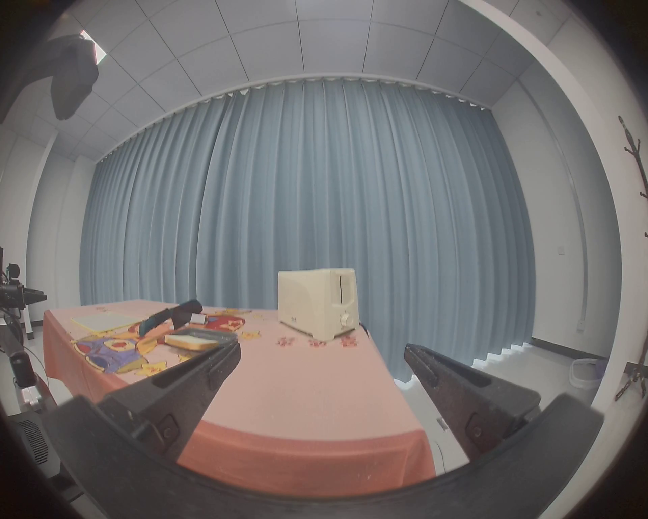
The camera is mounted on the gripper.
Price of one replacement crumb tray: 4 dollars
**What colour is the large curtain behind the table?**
The curtain is blue.

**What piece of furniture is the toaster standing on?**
The toaster is standing on the table.

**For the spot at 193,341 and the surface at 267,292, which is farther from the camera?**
the surface at 267,292

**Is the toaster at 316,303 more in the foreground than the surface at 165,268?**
yes

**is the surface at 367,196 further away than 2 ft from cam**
yes

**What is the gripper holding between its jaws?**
The gripper isn't holding anything.

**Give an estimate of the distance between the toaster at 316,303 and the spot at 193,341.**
approximately 0.9 ft

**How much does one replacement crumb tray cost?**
One replacement crumb tray costs 4 dollars.

